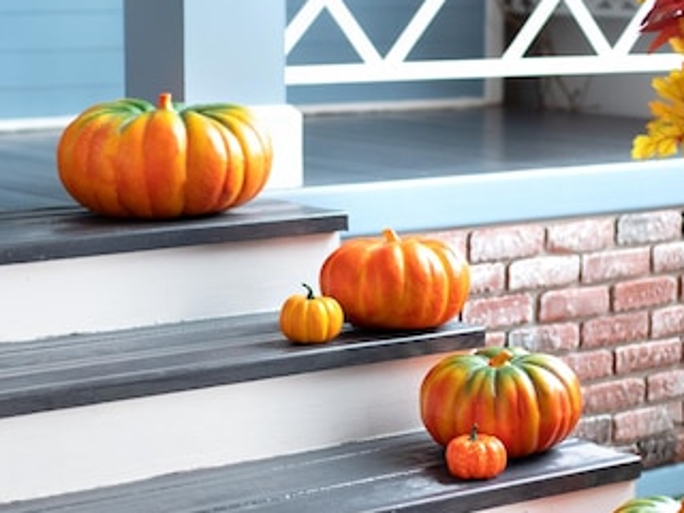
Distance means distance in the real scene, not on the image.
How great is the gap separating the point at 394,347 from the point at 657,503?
636mm

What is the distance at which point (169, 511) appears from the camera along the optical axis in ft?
9.80

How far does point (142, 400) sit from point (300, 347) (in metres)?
0.35

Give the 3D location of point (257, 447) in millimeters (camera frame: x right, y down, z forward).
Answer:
(-151, 342, 3308)

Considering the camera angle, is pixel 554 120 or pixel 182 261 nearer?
pixel 182 261

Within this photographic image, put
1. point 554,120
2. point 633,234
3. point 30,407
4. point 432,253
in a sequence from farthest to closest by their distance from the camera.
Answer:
point 554,120, point 633,234, point 432,253, point 30,407

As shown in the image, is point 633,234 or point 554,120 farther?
point 554,120

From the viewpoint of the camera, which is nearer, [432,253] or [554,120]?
[432,253]

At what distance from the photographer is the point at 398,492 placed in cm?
311

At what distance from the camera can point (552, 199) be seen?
450cm

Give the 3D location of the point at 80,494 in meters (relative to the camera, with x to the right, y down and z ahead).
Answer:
(-0.44, 0.40, 3.09)

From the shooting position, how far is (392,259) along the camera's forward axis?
351 centimetres

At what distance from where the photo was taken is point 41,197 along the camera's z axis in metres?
4.06

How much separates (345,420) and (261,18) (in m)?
1.07

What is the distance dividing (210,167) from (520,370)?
737mm

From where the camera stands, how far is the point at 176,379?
125 inches

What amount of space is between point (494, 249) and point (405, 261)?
902 millimetres

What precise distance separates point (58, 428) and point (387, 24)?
374cm

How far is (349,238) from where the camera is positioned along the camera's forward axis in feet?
13.4

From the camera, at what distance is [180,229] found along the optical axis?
3524 mm

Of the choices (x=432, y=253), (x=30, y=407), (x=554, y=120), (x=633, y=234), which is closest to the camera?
(x=30, y=407)

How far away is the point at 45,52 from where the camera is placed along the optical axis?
587cm

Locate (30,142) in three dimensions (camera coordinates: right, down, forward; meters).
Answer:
(-0.92, -0.34, 5.48)
